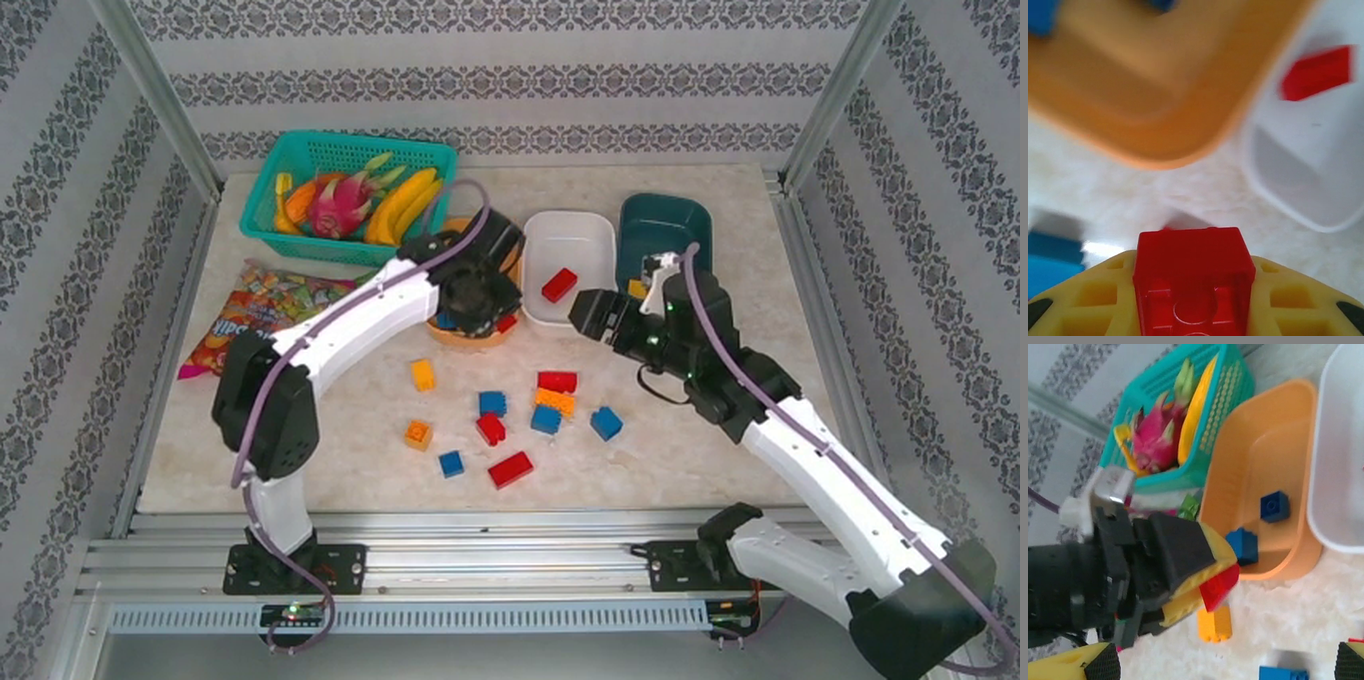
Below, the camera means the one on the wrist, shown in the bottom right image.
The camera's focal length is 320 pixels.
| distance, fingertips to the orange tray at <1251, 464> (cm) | 41.2 |
